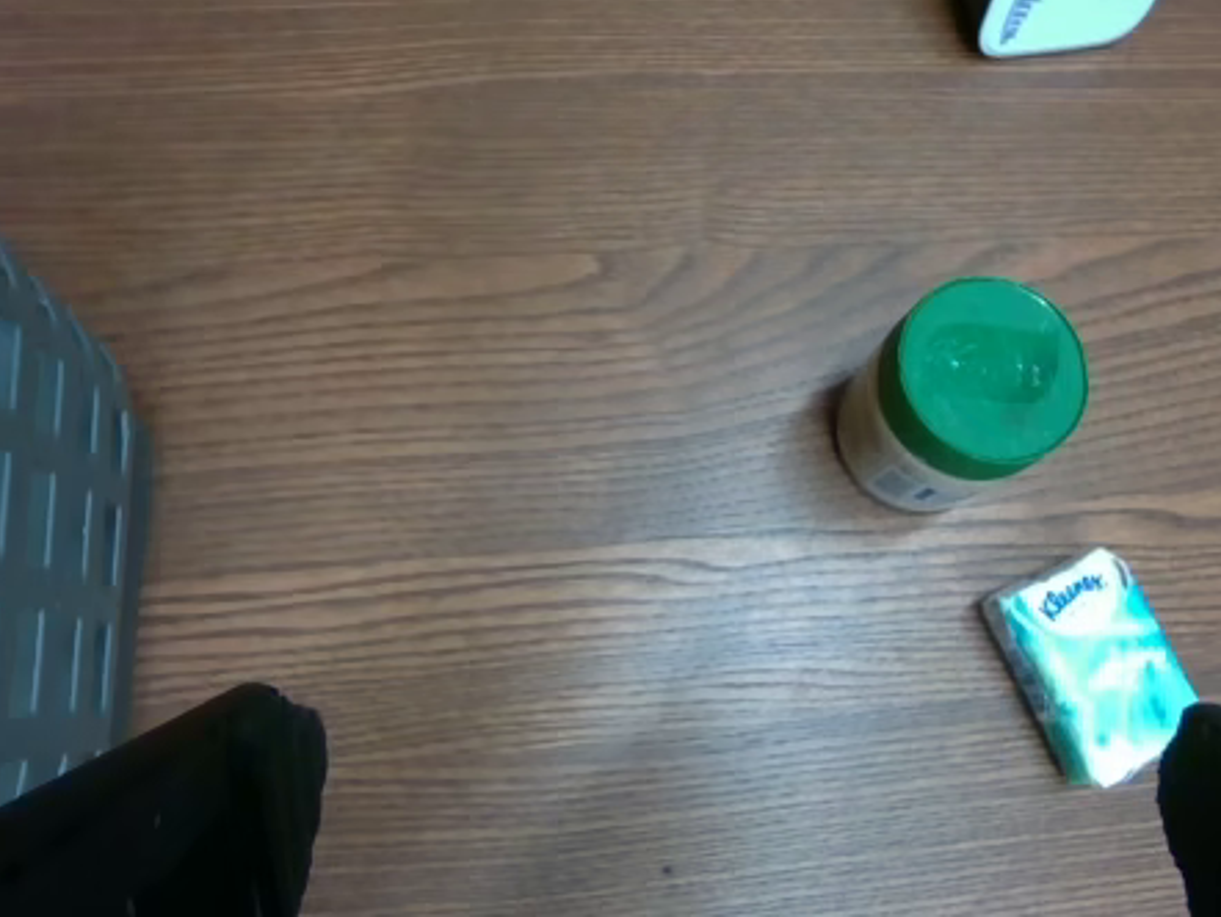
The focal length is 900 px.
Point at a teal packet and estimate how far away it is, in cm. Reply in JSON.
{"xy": [1106, 686], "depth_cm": 32.3}
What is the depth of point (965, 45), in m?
0.432
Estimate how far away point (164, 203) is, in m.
0.359
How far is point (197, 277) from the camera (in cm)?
35.2
